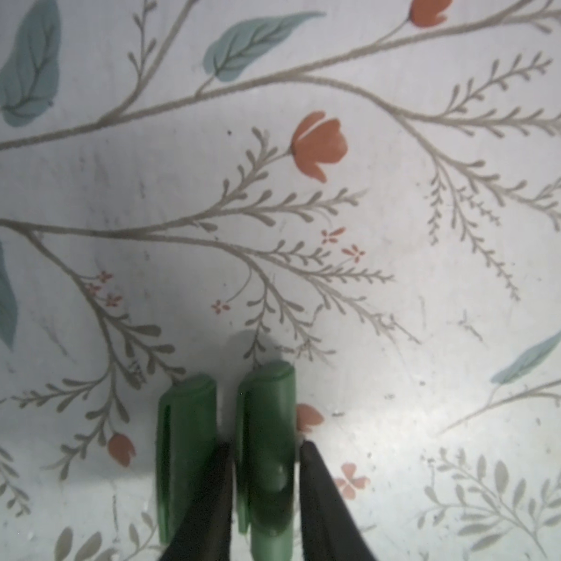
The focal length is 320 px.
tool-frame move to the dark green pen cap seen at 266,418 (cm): right by 0.1, up by 1.7 and back by 0.1
